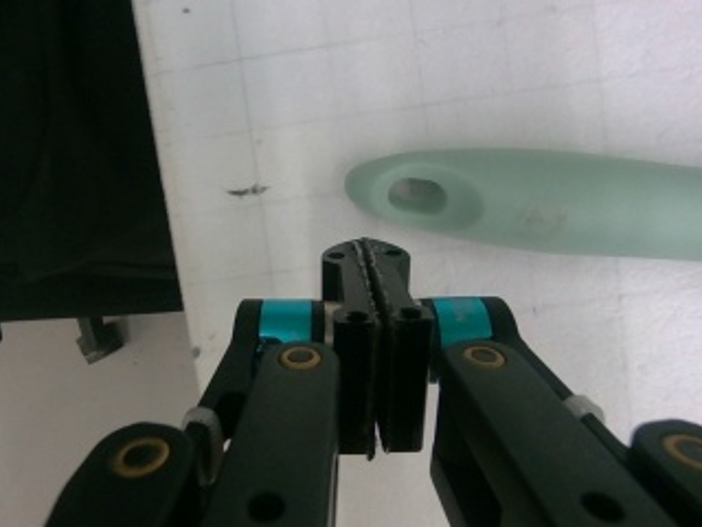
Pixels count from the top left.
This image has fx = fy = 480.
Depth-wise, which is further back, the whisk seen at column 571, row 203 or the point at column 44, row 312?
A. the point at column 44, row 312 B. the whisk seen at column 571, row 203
A. the point at column 44, row 312
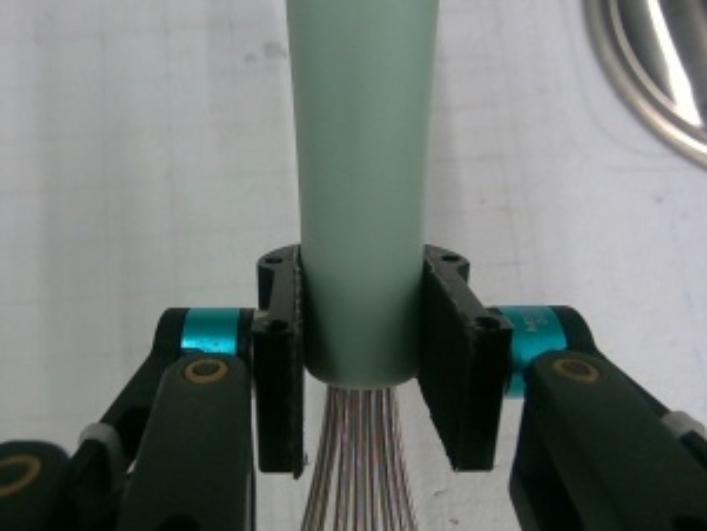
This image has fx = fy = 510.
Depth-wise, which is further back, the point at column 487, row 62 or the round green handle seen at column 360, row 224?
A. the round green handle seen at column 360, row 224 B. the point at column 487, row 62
B. the point at column 487, row 62
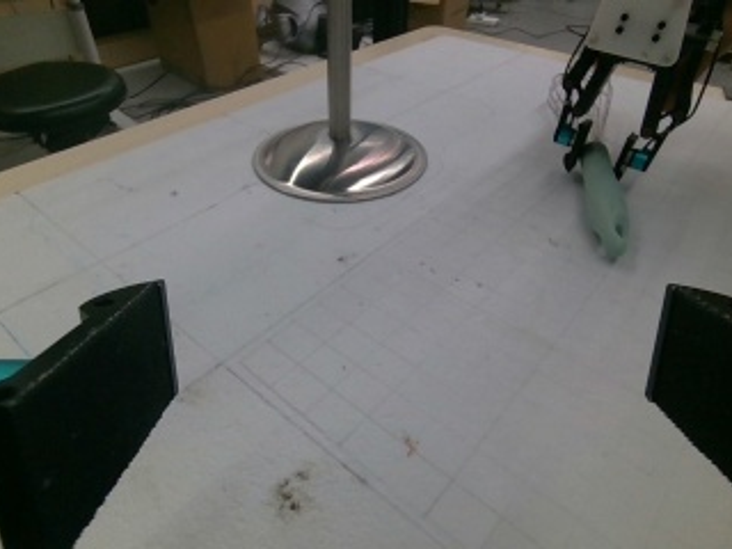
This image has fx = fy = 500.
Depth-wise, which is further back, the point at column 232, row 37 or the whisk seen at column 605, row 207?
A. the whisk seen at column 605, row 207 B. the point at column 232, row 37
B. the point at column 232, row 37
